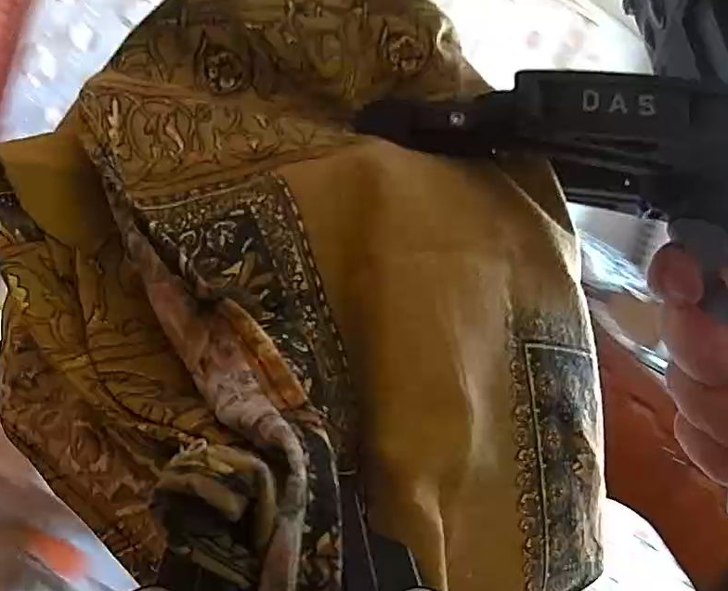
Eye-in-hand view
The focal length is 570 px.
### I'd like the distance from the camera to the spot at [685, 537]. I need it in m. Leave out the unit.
1.34

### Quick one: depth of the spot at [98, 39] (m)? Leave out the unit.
1.69

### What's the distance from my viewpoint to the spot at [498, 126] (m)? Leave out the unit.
0.16

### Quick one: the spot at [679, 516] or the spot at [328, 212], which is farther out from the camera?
spot at [679, 516]

